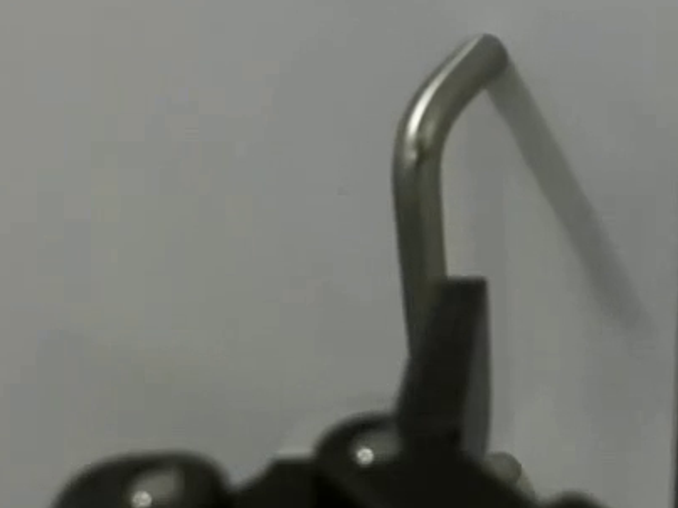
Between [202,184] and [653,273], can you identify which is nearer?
[653,273]

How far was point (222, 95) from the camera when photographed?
0.889ft

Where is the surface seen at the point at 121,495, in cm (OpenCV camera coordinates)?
(-1.8, 2.0, 11.2)

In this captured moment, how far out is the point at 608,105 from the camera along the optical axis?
218 millimetres

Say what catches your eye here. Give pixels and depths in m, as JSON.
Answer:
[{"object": "adjoining door", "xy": [88, 49], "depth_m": 0.285}]

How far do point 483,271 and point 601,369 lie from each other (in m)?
0.033

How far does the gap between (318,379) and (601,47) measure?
132 mm

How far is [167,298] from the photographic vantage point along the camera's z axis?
0.326 metres

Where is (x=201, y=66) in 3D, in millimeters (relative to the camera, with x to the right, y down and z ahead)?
(-28, -40, 269)

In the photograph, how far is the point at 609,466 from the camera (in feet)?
0.901

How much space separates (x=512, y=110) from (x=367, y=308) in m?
0.075

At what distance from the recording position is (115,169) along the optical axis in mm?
306

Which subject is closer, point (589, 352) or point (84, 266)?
point (589, 352)

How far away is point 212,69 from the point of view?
26.8cm

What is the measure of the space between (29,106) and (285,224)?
70 millimetres

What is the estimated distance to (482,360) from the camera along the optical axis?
0.426 ft

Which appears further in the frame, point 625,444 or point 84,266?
point 84,266

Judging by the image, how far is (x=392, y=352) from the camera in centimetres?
29.1
